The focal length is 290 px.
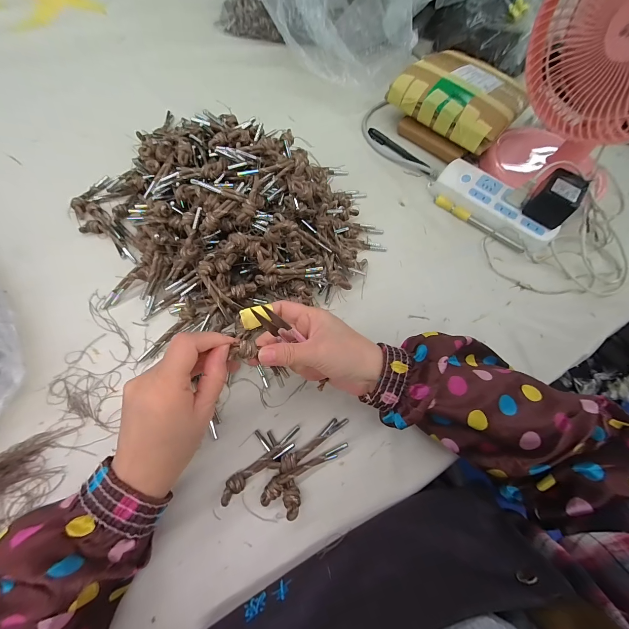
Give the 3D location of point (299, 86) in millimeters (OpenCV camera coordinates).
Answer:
(-29, -426, 541)

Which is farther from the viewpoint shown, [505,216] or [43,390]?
[505,216]

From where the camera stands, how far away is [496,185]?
445 mm

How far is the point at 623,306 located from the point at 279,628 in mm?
543

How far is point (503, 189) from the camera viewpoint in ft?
1.45

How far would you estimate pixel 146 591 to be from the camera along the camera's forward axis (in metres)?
0.24

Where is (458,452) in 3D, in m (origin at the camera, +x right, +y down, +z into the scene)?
(0.136, 0.130, 0.272)

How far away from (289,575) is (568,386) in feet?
3.40

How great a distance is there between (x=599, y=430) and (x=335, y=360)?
23.4 centimetres

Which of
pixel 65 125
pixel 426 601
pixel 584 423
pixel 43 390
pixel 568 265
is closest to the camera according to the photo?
pixel 426 601

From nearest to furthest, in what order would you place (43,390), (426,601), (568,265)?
(426,601) → (43,390) → (568,265)

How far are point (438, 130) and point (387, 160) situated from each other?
91mm

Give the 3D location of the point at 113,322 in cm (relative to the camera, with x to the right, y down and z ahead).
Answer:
(-23.4, 1.0, 33.5)

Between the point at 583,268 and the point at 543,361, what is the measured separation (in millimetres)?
157

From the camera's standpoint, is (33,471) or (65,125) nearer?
(33,471)

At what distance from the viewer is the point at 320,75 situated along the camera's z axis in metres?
0.49

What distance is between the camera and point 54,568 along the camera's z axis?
16.3cm

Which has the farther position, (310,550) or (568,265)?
(568,265)

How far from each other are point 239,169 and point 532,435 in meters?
0.40

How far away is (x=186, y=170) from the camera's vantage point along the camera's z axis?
0.34 meters

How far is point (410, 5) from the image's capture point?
19.25 inches

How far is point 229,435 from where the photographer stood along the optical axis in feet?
0.98

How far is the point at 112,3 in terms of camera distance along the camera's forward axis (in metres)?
0.61
